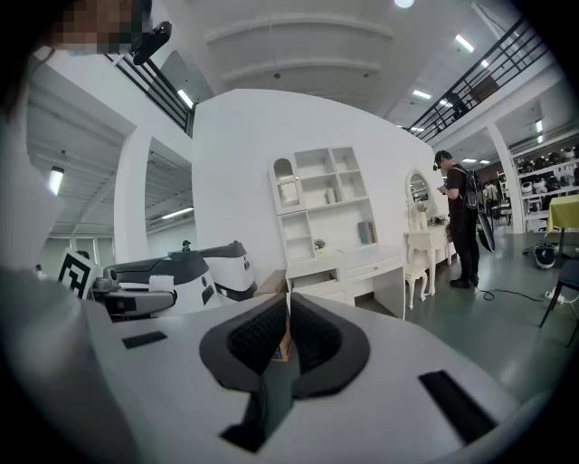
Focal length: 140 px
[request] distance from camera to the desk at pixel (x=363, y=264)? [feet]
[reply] 3.1 ft
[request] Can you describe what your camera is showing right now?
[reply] A wide fisheye view of a large indoor hall shows a dark gripper in front, white furniture with shelves against a white wall, and a person in dark clothes standing on the right.
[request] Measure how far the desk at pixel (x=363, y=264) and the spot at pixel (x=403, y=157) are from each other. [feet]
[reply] 6.0 ft
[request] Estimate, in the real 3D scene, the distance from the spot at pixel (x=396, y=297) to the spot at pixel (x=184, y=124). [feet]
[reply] 12.5 ft
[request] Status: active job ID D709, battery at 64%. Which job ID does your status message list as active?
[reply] The active job ID is D709.
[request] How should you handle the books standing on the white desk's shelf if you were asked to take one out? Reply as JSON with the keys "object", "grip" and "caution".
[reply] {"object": "book", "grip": "pinch the spine gently between both fingers and pull it straight out", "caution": "avoid tipping over the neighbouring books"}
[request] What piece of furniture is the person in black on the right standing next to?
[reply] A white dressing table with a mirror
